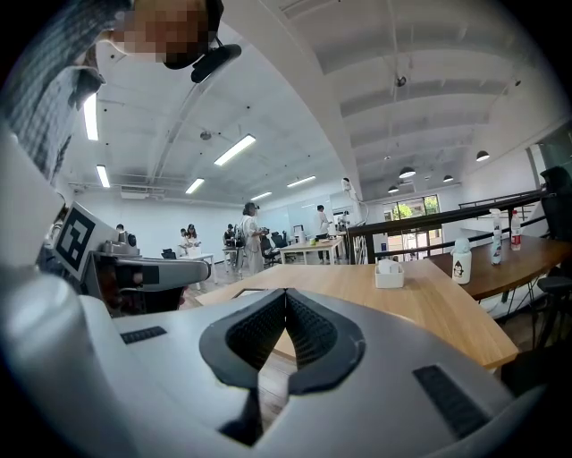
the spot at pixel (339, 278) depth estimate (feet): 2.3
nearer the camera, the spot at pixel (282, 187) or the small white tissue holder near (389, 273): small white tissue holder near (389, 273)
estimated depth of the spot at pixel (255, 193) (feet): 22.0
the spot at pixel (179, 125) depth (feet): 6.5
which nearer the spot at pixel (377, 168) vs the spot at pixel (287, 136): spot at pixel (287, 136)
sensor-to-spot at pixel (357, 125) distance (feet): 9.9
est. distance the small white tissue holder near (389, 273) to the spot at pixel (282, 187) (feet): 19.9
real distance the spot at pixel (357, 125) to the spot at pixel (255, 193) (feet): 17.4
